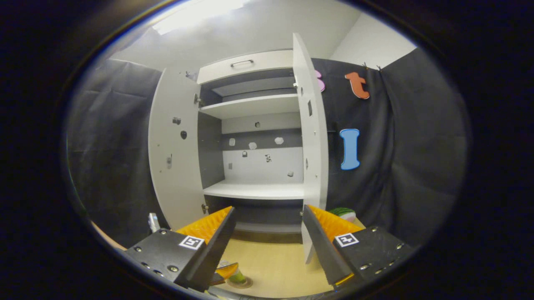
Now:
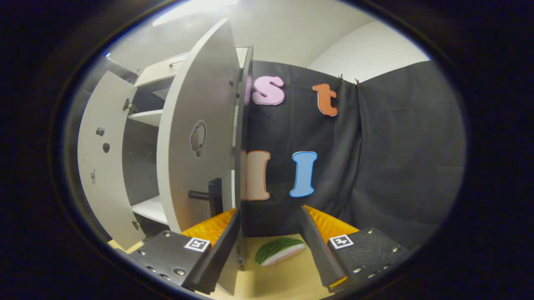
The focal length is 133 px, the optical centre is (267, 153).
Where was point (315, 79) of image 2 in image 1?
[345, 69]
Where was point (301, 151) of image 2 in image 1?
[346, 128]
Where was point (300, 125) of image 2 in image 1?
[342, 108]
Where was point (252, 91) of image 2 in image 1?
hidden
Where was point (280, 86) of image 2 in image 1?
[319, 77]
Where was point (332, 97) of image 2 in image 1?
[362, 83]
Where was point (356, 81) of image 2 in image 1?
[378, 68]
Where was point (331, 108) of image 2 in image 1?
[364, 92]
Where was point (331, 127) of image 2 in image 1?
[366, 108]
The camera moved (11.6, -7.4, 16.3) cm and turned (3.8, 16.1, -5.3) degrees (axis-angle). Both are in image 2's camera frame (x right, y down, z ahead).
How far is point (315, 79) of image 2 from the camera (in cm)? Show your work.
Match in image 1: (345, 69)
Lens distortion: too large to triangulate
Estimated depth ≈ 77.5 cm
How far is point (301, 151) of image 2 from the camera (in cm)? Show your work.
Match in image 1: (346, 128)
Lens distortion: too large to triangulate
Estimated depth ≈ 76.6 cm
